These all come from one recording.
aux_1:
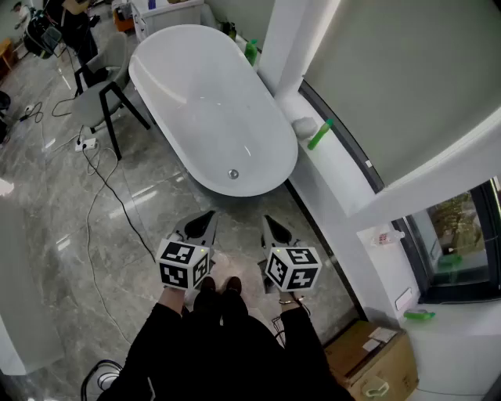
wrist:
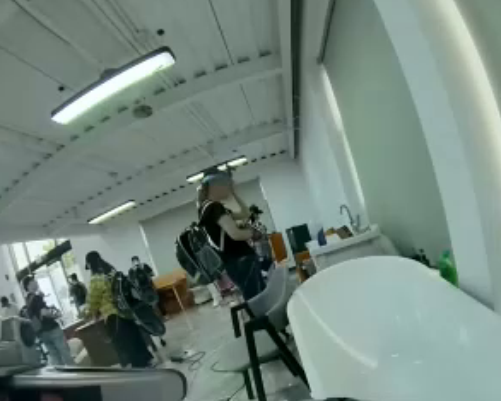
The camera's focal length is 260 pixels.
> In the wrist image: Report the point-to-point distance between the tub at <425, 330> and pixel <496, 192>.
70 centimeters.
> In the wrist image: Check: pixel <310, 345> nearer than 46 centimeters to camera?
No.
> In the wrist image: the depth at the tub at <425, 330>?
86 centimeters.
